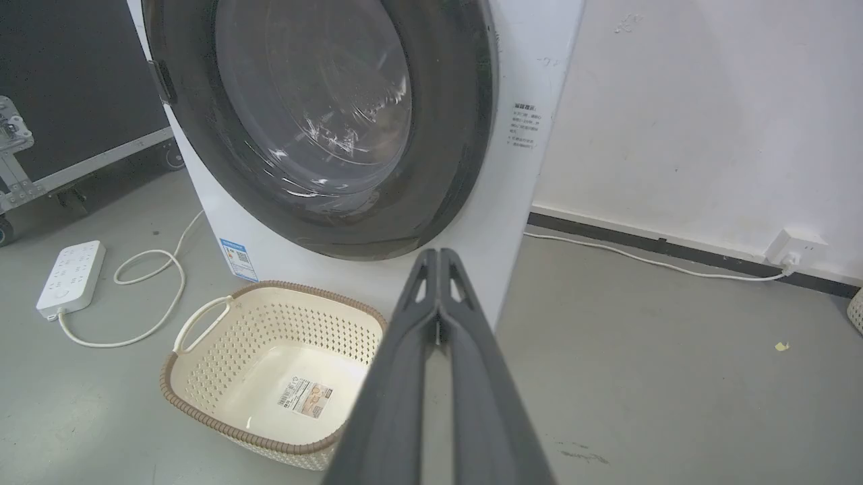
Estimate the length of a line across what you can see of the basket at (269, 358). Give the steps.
Physical size ≈ 25.4 cm
Endpoints: (235, 441), (300, 286)
Size in pixels = √((300 − 235)² + (441 − 286)²) = 168 px
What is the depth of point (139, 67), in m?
0.983
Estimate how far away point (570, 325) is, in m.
0.737
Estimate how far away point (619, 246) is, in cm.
95.1
